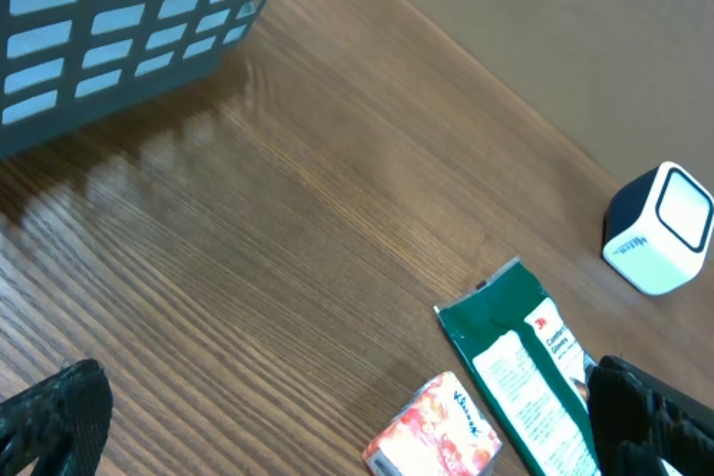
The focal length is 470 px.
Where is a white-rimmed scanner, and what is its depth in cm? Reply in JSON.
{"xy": [661, 213], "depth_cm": 48.6}
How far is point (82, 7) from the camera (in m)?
0.205
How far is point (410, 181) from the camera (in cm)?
41.2
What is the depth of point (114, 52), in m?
0.248
